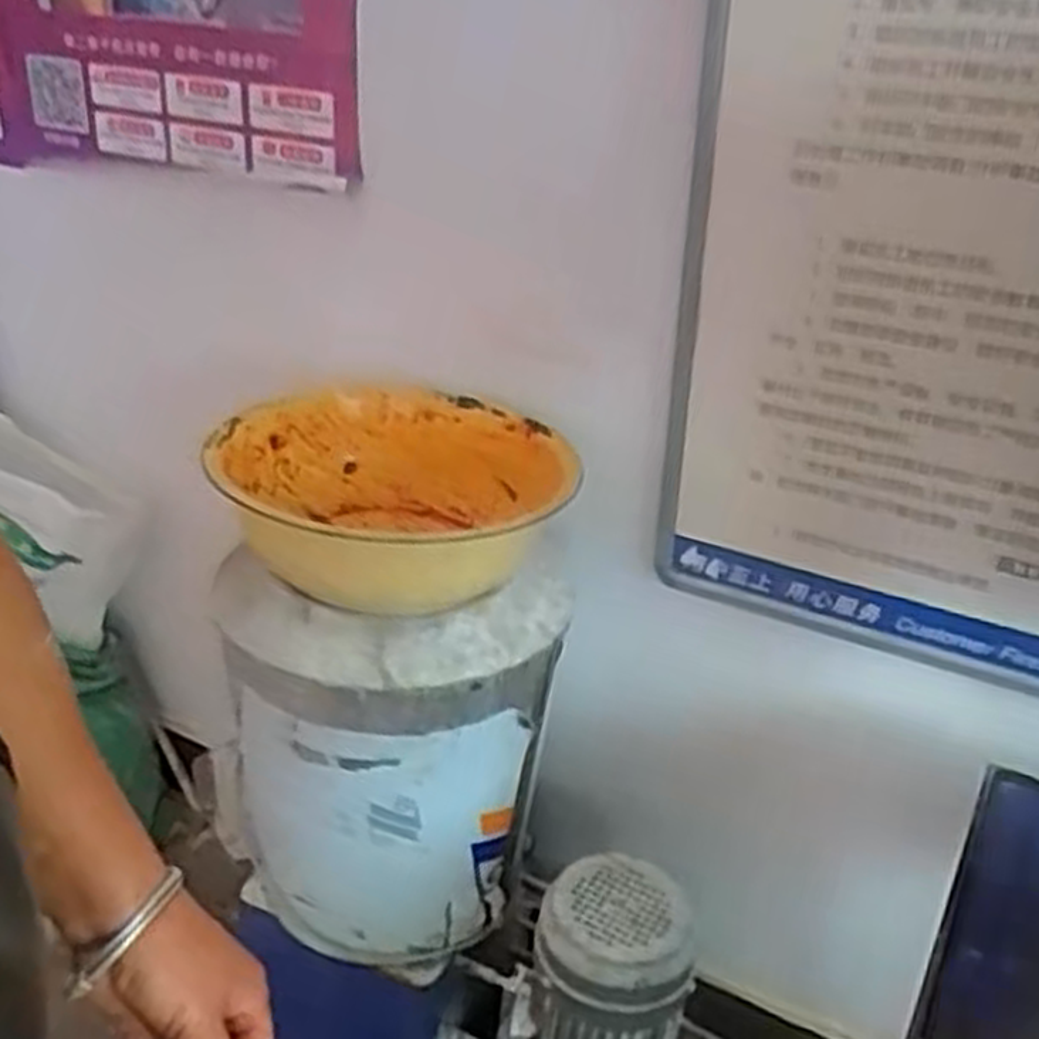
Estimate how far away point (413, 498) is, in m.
1.022
